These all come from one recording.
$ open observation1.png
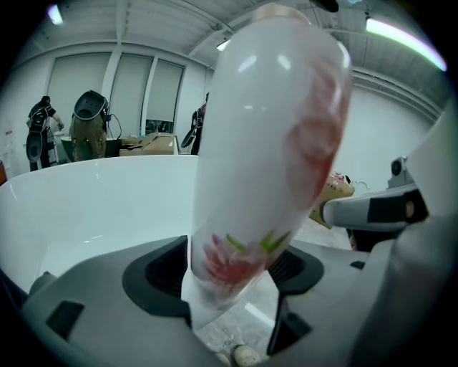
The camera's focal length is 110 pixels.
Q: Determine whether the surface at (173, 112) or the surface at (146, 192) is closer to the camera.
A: Comparing how far the surface at (173, 112) and the surface at (146, 192) are from the camera, the nearer is the surface at (146, 192).
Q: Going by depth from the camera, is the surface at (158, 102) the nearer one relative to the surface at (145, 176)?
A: No
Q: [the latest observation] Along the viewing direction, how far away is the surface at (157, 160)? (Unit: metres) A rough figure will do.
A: The range from the camera to the surface at (157, 160) is 0.6 m.
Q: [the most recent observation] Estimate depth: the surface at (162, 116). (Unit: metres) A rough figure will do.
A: The surface at (162, 116) is at a depth of 2.4 m.
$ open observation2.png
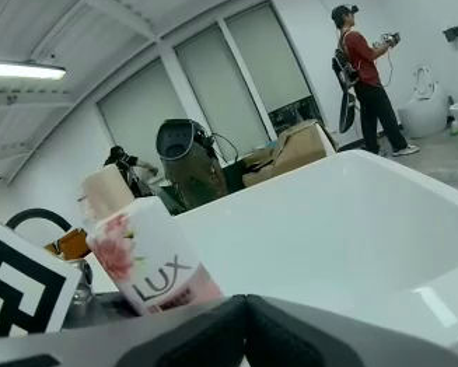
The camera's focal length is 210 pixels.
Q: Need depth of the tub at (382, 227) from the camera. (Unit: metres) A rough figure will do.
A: Looking through the camera, the tub at (382, 227) is about 0.5 m away.
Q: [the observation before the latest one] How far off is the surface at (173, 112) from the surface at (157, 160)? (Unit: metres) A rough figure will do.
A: Going straight from the surface at (157, 160) to the surface at (173, 112) covers 2.9 m.
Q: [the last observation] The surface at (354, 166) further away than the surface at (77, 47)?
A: No
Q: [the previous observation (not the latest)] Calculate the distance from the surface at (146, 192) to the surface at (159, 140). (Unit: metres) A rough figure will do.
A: As the crow flies, the surface at (146, 192) to the surface at (159, 140) is 1.1 m.
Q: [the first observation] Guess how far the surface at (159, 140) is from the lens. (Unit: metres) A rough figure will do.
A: The distance from the camera to the surface at (159, 140) is 1.4 m.
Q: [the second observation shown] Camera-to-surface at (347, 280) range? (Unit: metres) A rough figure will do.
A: The camera sees the surface at (347, 280) at a depth of 0.7 m.
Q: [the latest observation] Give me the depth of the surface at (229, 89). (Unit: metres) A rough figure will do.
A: Seen from the camera, the surface at (229, 89) lies at a depth of 3.3 m.
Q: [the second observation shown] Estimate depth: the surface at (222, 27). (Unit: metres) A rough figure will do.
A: The range from the camera to the surface at (222, 27) is 2.9 m.
